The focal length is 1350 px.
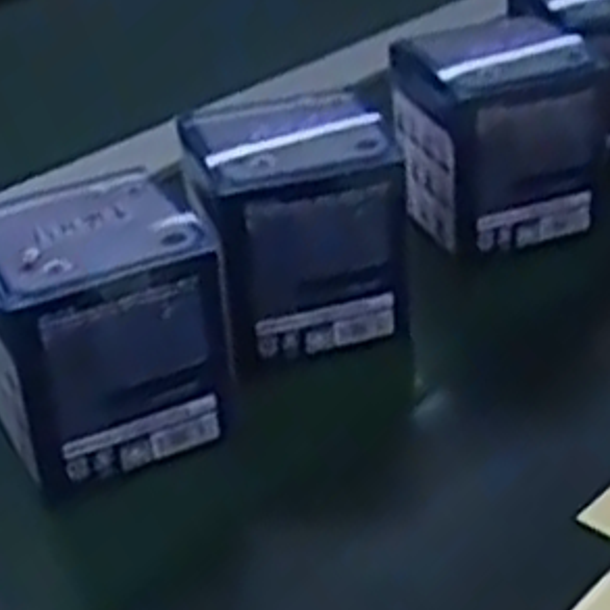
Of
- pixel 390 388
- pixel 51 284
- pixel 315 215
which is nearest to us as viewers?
pixel 51 284

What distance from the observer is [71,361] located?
1.656ft

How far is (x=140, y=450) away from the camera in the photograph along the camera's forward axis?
0.537 m

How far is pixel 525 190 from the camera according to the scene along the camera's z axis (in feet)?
2.131

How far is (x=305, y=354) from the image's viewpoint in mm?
598

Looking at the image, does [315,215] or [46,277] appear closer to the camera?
[46,277]

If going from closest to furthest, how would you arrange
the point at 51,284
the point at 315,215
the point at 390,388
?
the point at 51,284 → the point at 315,215 → the point at 390,388

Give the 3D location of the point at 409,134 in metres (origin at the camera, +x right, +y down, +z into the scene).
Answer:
(0.052, -0.085, 0.675)

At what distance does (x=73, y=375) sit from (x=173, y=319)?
0.042m

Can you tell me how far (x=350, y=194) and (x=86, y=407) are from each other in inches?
5.43

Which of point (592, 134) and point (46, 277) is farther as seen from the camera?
point (592, 134)

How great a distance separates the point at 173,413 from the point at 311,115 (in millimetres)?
147

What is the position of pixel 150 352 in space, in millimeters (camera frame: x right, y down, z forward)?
(-58, 18, 517)

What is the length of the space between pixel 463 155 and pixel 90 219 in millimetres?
191

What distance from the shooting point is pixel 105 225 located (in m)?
0.521

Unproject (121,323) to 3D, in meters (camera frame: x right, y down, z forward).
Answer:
(-0.067, 0.007, 0.505)

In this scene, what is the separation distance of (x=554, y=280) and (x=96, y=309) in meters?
0.270

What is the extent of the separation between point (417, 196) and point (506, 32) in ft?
0.303

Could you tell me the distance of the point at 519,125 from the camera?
62.3 cm

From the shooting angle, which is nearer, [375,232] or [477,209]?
[375,232]

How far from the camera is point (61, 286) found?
487 millimetres

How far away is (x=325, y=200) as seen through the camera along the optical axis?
0.556 meters

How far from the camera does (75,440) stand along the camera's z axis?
521 millimetres
